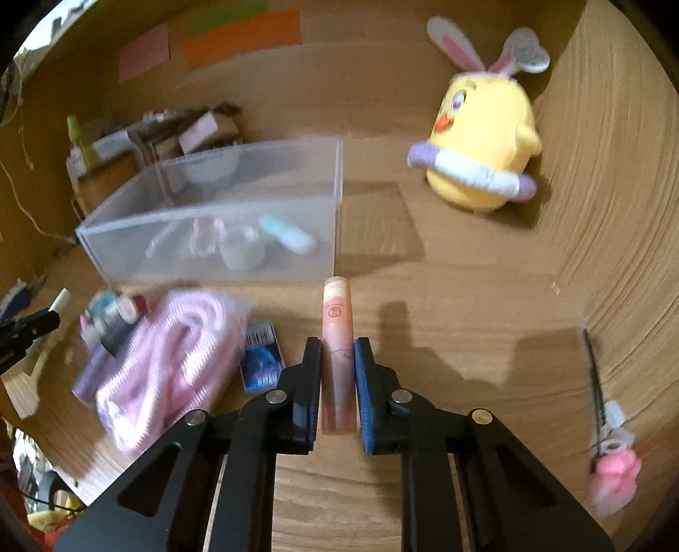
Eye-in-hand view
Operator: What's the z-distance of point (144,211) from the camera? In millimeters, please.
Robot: Approx. 264 mm.
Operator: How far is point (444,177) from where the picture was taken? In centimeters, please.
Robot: Approx. 24.9 cm.
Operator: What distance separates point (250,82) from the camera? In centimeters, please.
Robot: Approx. 30.6 cm.
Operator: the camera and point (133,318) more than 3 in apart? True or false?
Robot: True.
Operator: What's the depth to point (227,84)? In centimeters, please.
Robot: Approx. 30.7 cm.
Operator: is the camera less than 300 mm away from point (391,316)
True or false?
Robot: True.
